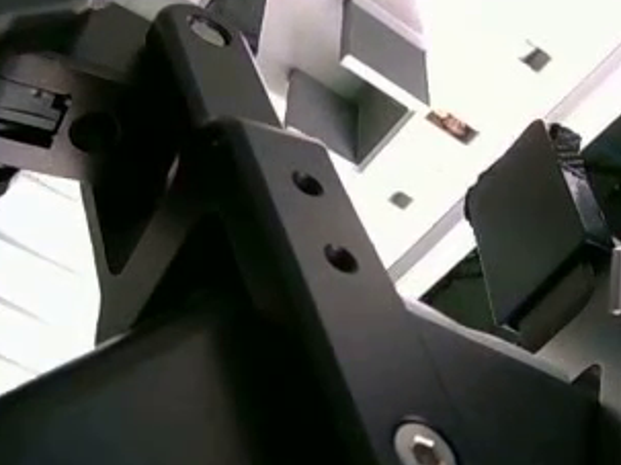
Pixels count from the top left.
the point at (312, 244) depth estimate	0.084 m
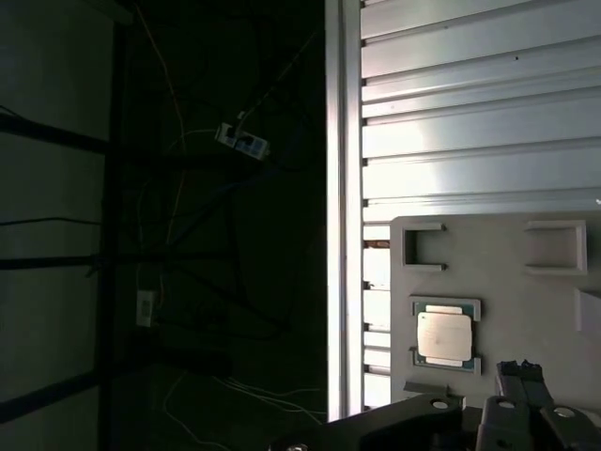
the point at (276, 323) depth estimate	1.232 m
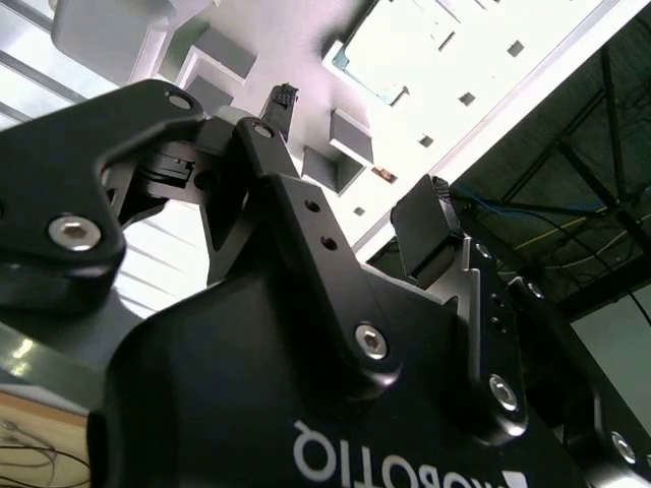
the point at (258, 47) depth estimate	0.250 m
